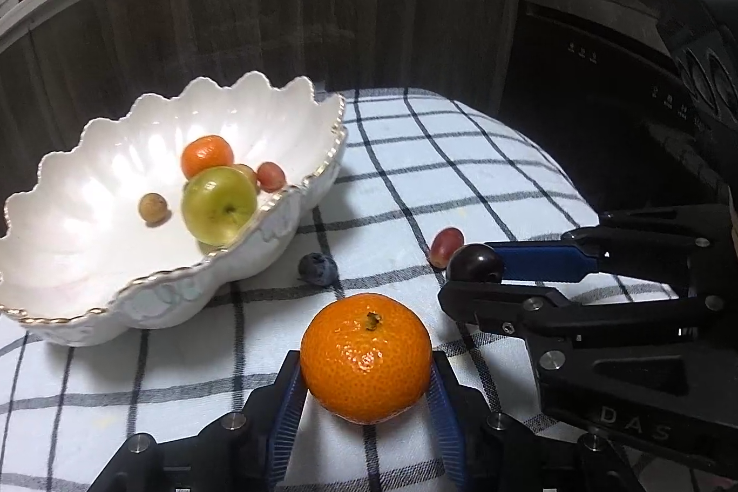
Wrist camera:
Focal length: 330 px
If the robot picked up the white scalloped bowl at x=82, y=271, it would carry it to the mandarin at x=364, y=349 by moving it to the right in the frame.
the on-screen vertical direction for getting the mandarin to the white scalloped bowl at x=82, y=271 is up
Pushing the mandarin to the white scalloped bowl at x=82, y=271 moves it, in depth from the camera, farther
